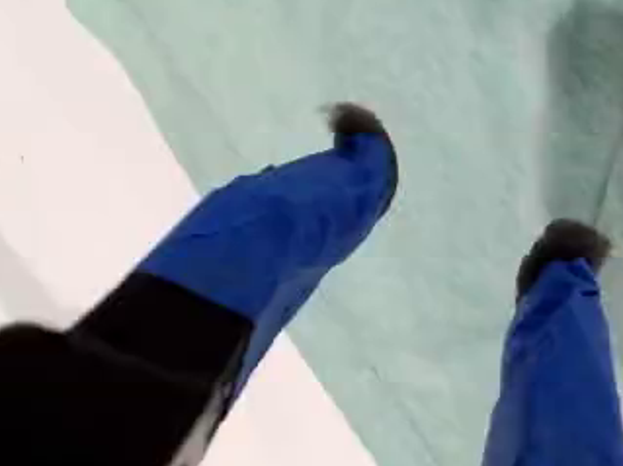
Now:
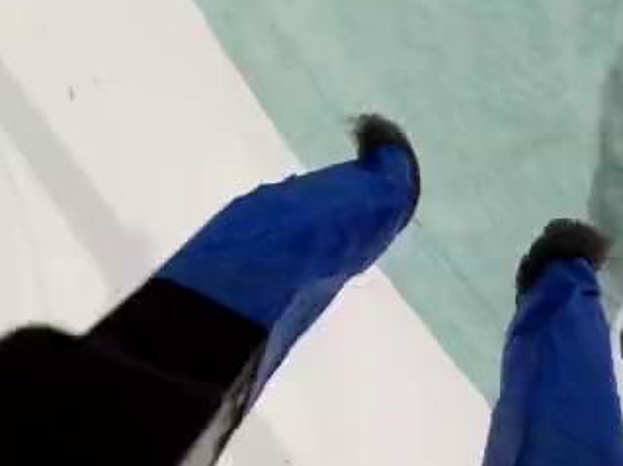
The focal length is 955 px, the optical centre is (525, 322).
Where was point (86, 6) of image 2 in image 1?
[19, 86]
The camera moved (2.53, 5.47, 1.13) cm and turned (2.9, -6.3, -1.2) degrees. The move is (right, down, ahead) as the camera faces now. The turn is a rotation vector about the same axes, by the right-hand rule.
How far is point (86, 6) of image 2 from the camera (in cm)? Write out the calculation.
Same point in image 1: (19, 86)
Lens distortion: too large to triangulate
Depth by eye ≈ 41.4 cm
